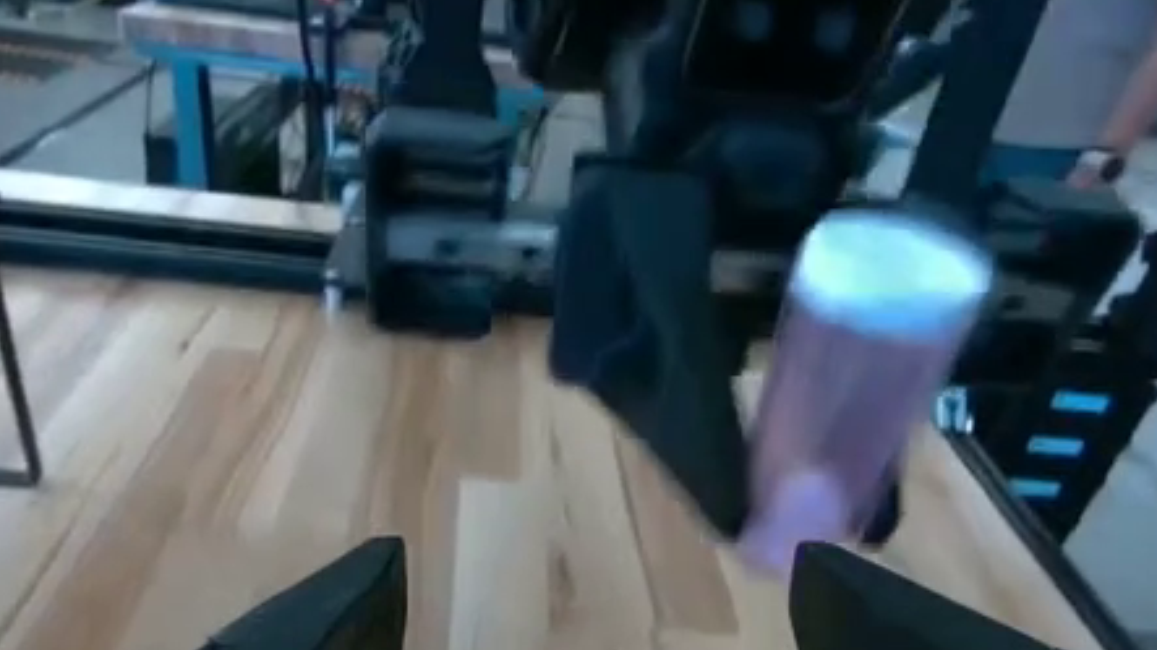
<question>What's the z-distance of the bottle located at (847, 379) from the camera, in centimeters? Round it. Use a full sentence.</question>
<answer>From the viewpoint of this photo, the bottle located at (847, 379) is 13 centimeters away.</answer>
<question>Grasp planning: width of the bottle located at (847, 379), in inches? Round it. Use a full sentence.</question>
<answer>The breadth of the bottle located at (847, 379) is about 1 inch.</answer>
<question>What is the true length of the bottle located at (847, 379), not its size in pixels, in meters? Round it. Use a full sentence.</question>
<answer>The actual length of the bottle located at (847, 379) is close to 0.06 meters.</answer>
